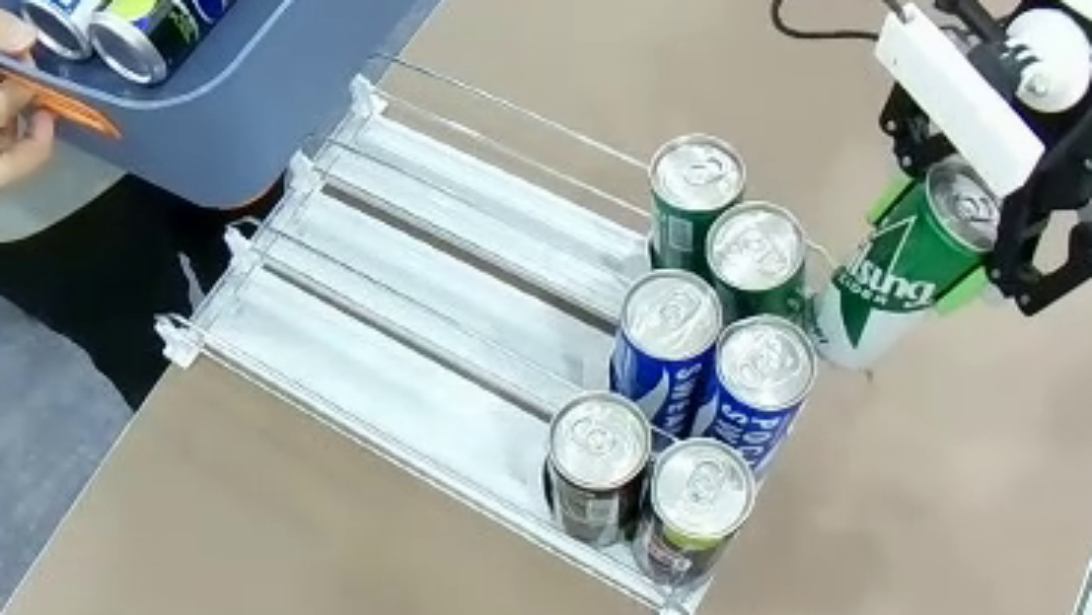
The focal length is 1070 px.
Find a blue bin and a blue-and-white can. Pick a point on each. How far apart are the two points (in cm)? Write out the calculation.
Blue bin: at (291, 48), depth ≈ 46.8 cm
Blue-and-white can: at (764, 374), depth ≈ 50.5 cm
Gap across the image ≈ 27.1 cm
Depth gap = 50.5 − 46.8 = 3.7 cm
Total distance = √(gap across the image² + depth gap²) = √(27.1² + 3.7²) = 27.4 cm
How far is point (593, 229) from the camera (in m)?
0.700
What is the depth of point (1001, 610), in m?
0.579
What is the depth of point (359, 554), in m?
0.636
